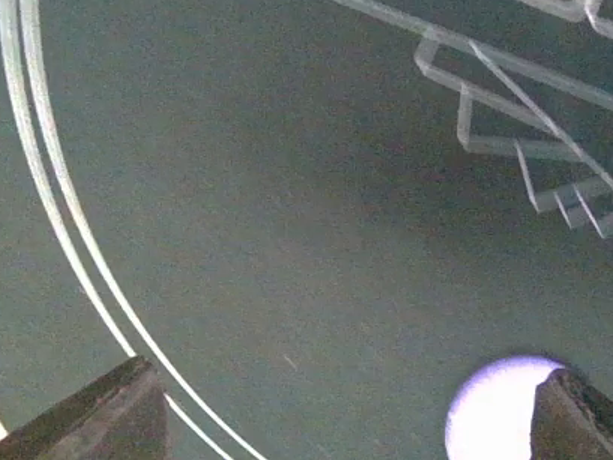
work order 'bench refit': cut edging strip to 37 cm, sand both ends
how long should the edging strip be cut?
the edging strip should be cut to 37 cm.
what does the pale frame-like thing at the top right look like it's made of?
it looks like it's made of pale wire or thin plastic bars.
Distance from camera to the purple disc near 496,448: does it exceed 30 centimetres? Yes or no?
No.
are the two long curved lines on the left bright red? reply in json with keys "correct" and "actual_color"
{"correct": false, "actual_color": "white"}
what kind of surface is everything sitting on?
it's a dark, greenish-grey flat surface.
